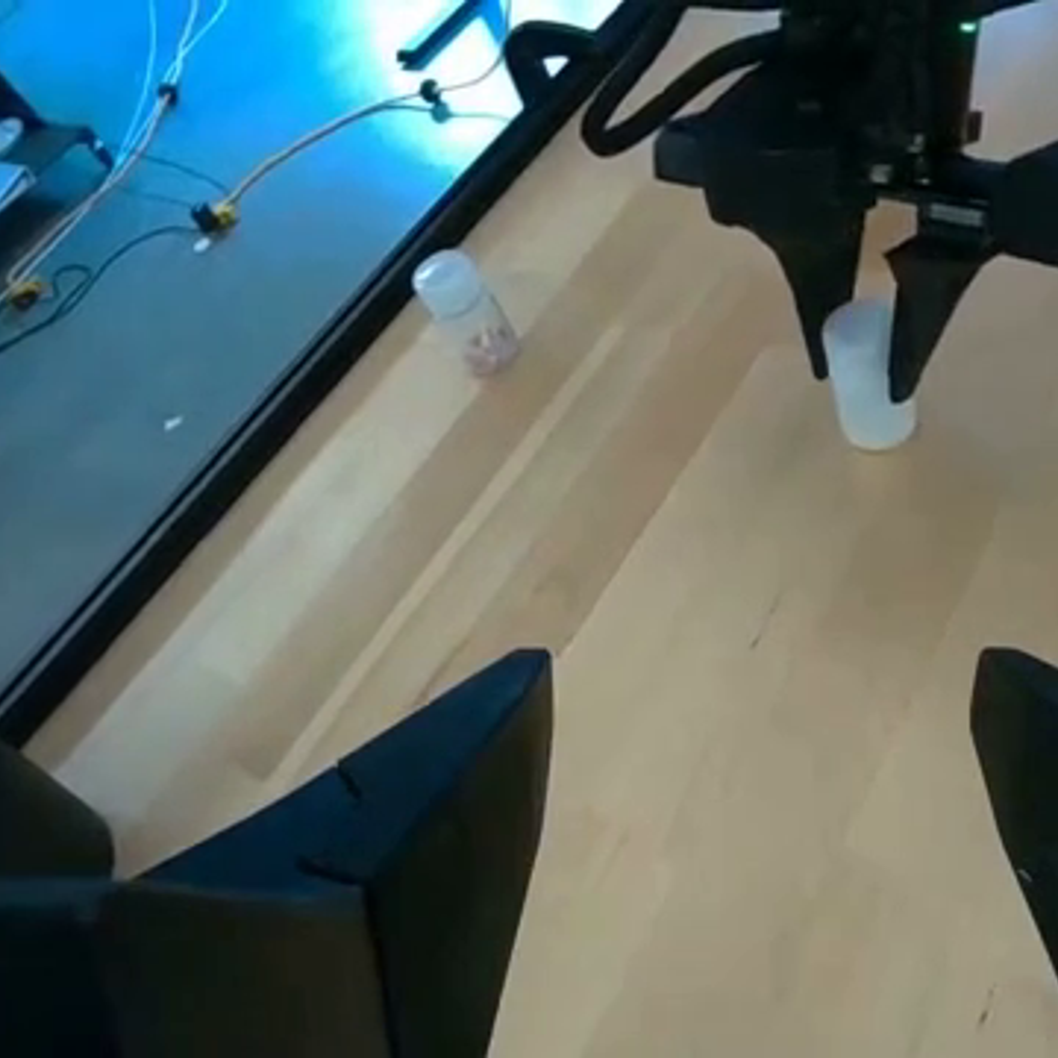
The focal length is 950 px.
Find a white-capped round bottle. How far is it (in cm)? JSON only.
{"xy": [459, 298], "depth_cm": 49.1}
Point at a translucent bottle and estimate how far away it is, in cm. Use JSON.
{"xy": [856, 333], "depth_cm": 38.2}
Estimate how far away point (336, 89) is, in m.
3.079
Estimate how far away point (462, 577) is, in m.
0.449
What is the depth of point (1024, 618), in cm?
35.6
